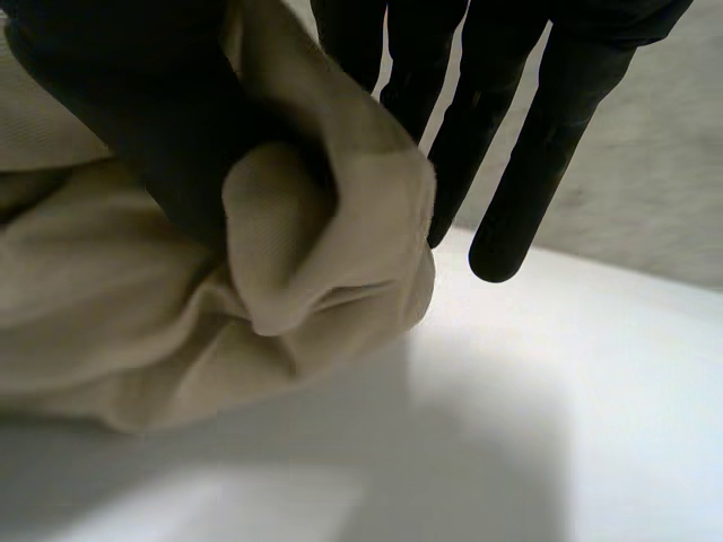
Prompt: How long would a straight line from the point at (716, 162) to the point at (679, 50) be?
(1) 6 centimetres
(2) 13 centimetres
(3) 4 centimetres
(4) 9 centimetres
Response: 2

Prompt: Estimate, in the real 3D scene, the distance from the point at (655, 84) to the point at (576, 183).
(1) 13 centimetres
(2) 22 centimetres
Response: 1

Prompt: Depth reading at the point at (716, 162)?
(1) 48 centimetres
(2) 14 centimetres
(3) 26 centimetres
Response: 1

